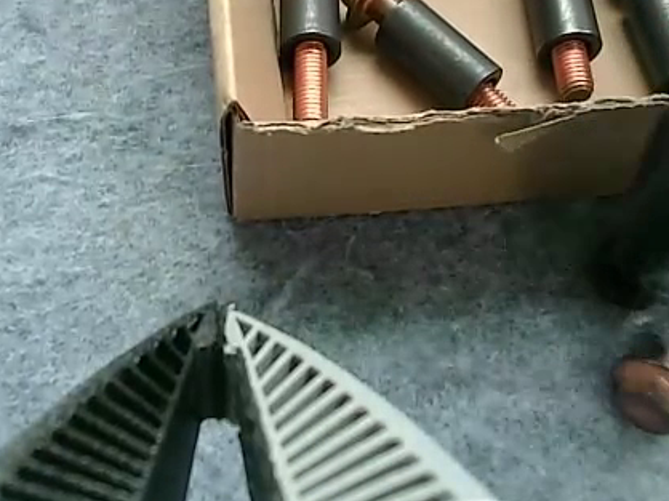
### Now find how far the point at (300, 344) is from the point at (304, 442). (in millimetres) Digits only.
23

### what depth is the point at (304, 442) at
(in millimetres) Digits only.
97

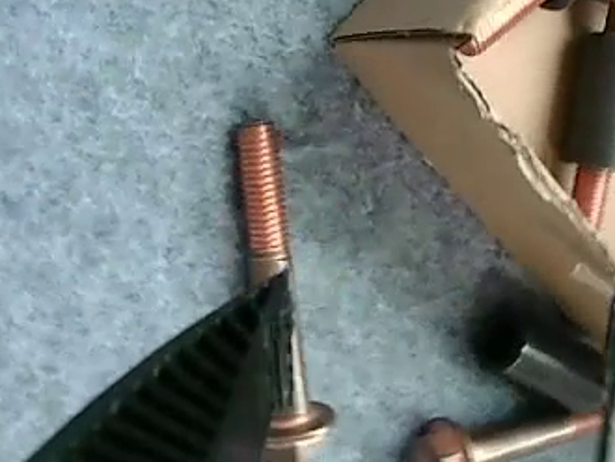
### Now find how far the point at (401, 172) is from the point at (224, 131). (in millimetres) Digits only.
46

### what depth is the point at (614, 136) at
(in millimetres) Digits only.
205

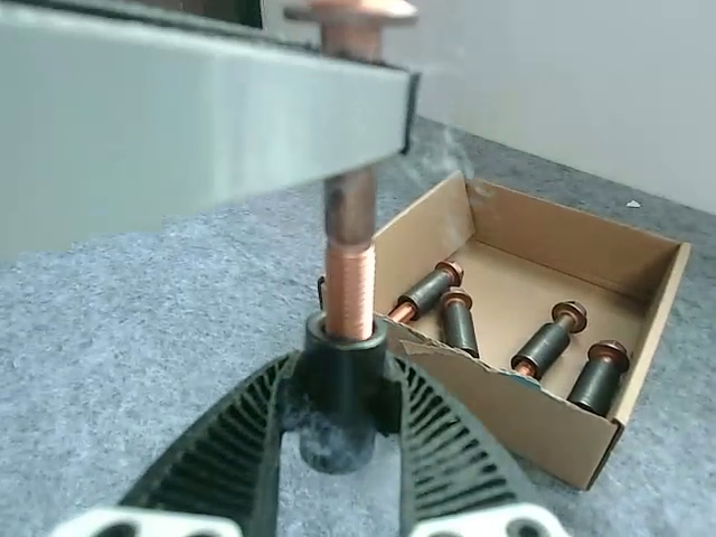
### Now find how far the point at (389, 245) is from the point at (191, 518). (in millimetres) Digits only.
238

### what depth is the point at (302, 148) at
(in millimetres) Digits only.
70

